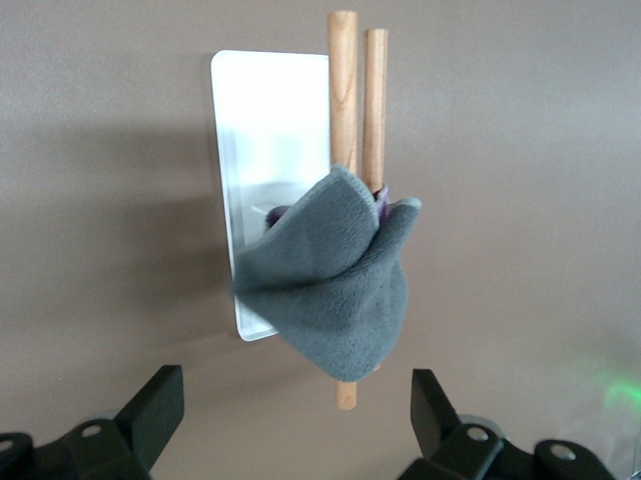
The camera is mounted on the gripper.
(1) How far would I have to move to get from the point at (x=191, y=109) to the point at (x=197, y=183) in a straight line?
A) 564 millimeters B) 55 millimeters C) 120 millimeters D) 260 millimeters
Solution: B
(2) Does the point at (x=191, y=109) appear deeper in the image than the point at (x=352, y=437)?
A) Yes B) No
Solution: B
(3) Depth estimate for the point at (x=197, y=183), please.
A) 1406 millimeters B) 655 millimeters C) 305 millimeters
Solution: C
(4) Does the point at (x=502, y=363) appear deeper in the image than the point at (x=7, y=223)?
A) Yes B) No
Solution: A
(5) From the camera, how far is the point at (x=359, y=378)?
A) 492 millimeters B) 256 millimeters
Solution: B
(6) What's the z-distance of the point at (x=33, y=424) from the camera?
A) 532 millimeters B) 975 millimeters C) 290 millimeters D) 158 millimeters
Solution: C
